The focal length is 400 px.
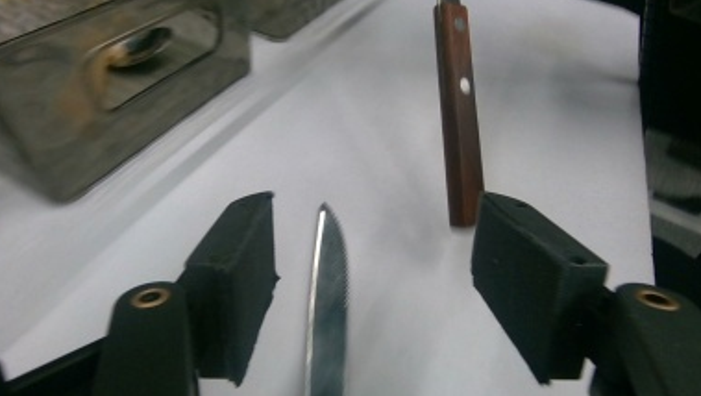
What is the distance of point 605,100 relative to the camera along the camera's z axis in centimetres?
31.1

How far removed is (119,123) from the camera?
0.186 meters

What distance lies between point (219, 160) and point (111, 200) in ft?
0.180

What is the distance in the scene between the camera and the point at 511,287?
0.278 feet

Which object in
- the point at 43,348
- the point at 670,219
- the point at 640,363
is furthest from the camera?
the point at 670,219

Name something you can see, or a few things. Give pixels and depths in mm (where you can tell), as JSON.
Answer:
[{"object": "wooden-handled utensil", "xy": [457, 104]}, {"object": "serrated knife blade", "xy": [326, 298], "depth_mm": 169}]

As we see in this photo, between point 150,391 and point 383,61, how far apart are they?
0.950 ft

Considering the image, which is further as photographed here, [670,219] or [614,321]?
[670,219]

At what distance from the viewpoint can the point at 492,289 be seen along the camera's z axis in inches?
3.63

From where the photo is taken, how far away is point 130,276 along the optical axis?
0.533ft

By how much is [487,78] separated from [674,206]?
121.4 centimetres

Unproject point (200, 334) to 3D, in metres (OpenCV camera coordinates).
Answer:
(-0.027, 0.025, 0.072)

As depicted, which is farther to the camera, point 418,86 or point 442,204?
point 418,86

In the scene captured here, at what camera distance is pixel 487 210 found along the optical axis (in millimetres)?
93

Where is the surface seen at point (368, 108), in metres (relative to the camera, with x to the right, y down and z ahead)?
(0.012, -0.059, 0.263)

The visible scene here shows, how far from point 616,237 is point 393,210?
0.400ft

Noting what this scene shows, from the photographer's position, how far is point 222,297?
0.070 metres

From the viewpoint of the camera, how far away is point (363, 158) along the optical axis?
0.756 feet
